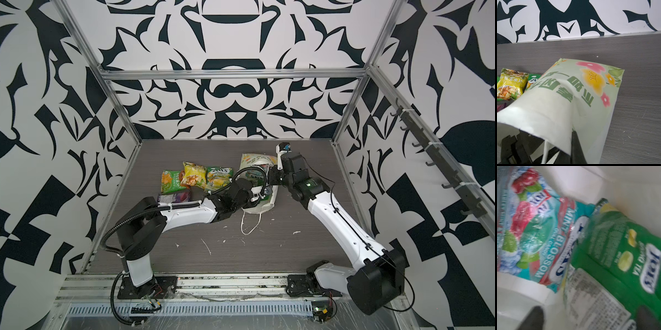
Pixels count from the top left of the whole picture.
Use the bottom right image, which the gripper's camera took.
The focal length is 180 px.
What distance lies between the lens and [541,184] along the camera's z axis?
0.186 m

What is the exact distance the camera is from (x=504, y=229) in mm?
192

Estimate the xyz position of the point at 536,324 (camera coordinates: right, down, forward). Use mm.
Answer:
(-19, 33, 93)

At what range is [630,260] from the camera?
0.136 metres

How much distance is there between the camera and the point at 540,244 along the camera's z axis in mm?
202

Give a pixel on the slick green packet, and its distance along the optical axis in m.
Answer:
[625,255], 0.139 m

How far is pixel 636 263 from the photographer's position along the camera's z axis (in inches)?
5.20

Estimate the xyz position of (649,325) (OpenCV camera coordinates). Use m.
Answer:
(0.031, 0.030, 0.083)

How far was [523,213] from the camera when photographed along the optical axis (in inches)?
7.45

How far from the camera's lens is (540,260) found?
0.208 meters

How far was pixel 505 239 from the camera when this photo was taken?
0.641 feet
